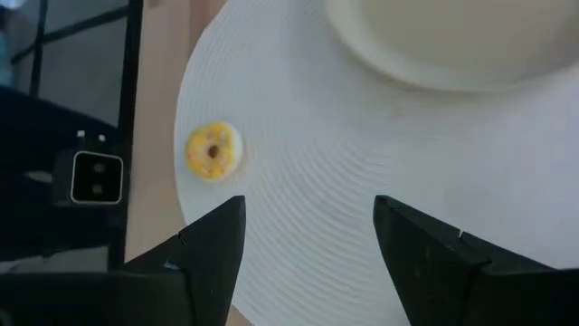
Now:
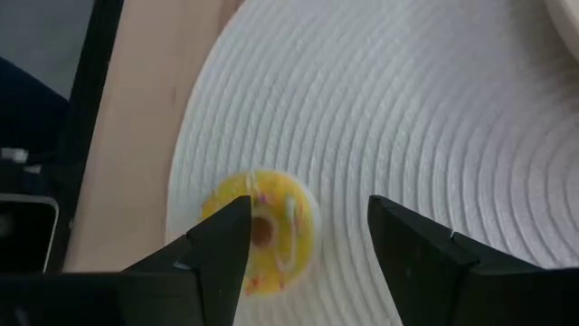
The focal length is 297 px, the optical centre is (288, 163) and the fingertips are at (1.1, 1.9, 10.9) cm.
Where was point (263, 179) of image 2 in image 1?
[217, 126]
